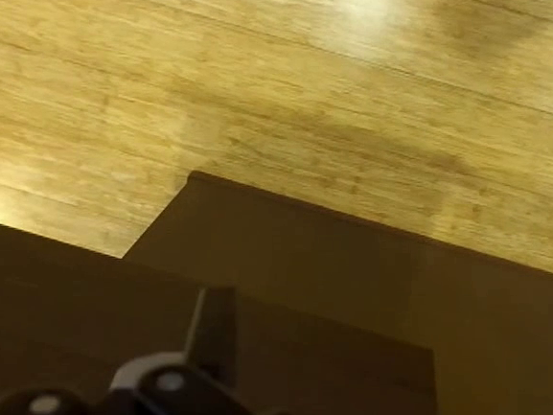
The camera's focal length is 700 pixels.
[INFO] extra depth of the spot at pixel (409, 221) over the spot at pixel (488, 334): 27.2 centimeters
[INFO] the cabinet door located at (509, 314) depth value: 105.0 centimeters
[INFO] line length the spot at pixel (245, 71) to the cabinet door located at (509, 314): 58.2 centimeters
[INFO] the spot at pixel (103, 357)-the spot at pixel (245, 71) closer to camera: the spot at pixel (103, 357)
